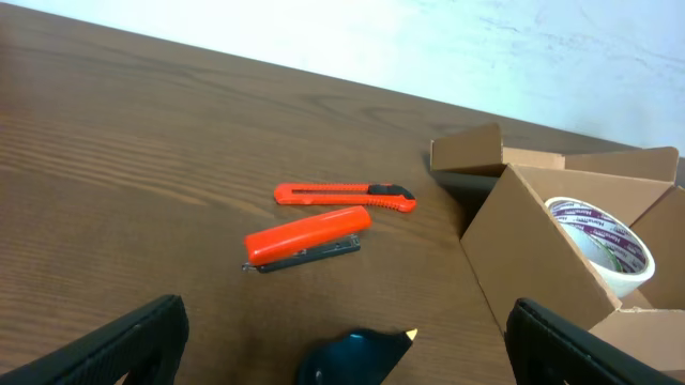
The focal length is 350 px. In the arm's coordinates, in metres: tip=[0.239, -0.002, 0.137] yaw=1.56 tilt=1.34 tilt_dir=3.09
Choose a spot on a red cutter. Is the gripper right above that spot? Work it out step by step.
Red cutter: at (386, 196)
Spot straight below the gripper: below the image
Gap right in the image ≈ 0.073 m
Gap up in the image ≈ 0.225 m
Image right, in the arm's axes = (cos(yaw), sin(yaw)) = (cos(1.56), sin(1.56)) = (0.011, 1.000)
Image up, in the arm's axes = (-sin(yaw), cos(yaw)) = (-1.000, 0.011)
Move = gap right * image right + gap up * image up = 0.073 * (0.011, 1.000) + 0.225 * (-1.000, 0.011) = (-0.224, 0.075) m
Goal = tip + move = (0.239, -0.002) + (-0.224, 0.075) = (0.015, 0.073) m
Length of the move = sqrt((-0.224)^2 + 0.075^2) = 0.236 m
Lined up (within 0.02 m)? 0.236 >= 0.02, so no
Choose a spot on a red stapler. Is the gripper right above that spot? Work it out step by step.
Red stapler: at (291, 245)
Spot straight below the gripper: below the image
Gap right in the image ≈ -0.015 m
Gap up in the image ≈ 0.126 m
Image right, in the arm's axes = (cos(yaw), sin(yaw)) = (cos(1.56), sin(1.56)) = (0.011, 1.000)
Image up, in the arm's axes = (-sin(yaw), cos(yaw)) = (-1.000, 0.011)
Move = gap right * image right + gap up * image up = -0.015 * (0.011, 1.000) + 0.126 * (-1.000, 0.011) = (-0.126, -0.014) m
Goal = tip + move = (0.239, -0.002) + (-0.126, -0.014) = (0.113, -0.016) m
Length of the move = sqrt((-0.126)^2 + (-0.014)^2) = 0.127 m
Lined up (within 0.02 m)? 0.127 >= 0.02, so no
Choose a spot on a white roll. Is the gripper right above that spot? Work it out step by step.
White roll: at (617, 252)
Spot straight below the gripper: below the image
Gap right in the image ≈ 0.257 m
Gap up in the image ≈ 0.145 m
Image right, in the arm's axes = (cos(yaw), sin(yaw)) = (cos(1.56), sin(1.56)) = (0.011, 1.000)
Image up, in the arm's axes = (-sin(yaw), cos(yaw)) = (-1.000, 0.011)
Move = gap right * image right + gap up * image up = 0.257 * (0.011, 1.000) + 0.145 * (-1.000, 0.011) = (-0.142, 0.259) m
Goal = tip + move = (0.239, -0.002) + (-0.142, 0.259) = (0.097, 0.257) m
Length of the move = sqrt((-0.142)^2 + 0.259^2) = 0.295 m
Lined up (within 0.02 m)? 0.295 >= 0.02, so no
